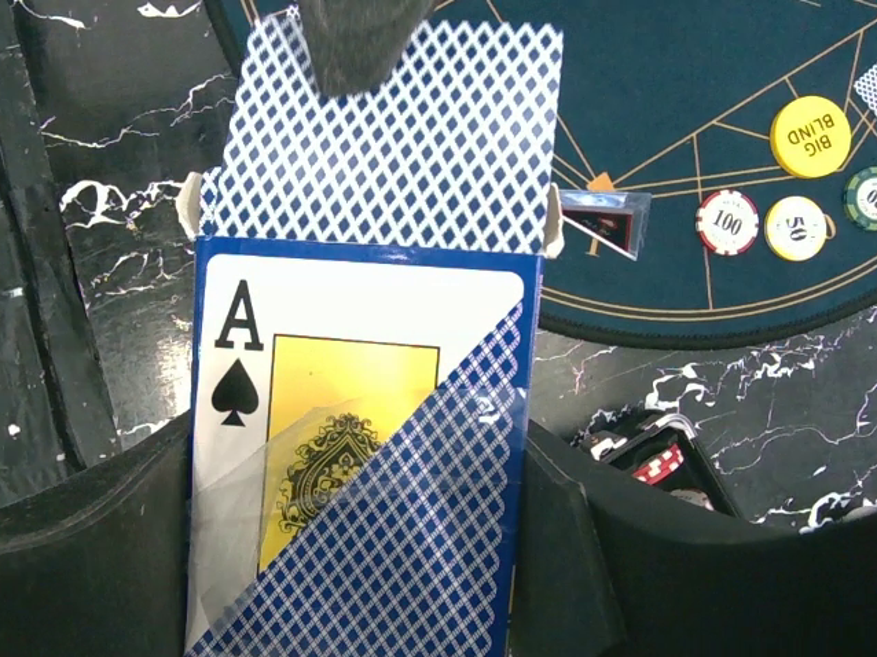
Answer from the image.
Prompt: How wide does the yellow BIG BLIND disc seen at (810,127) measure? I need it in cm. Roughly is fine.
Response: 5

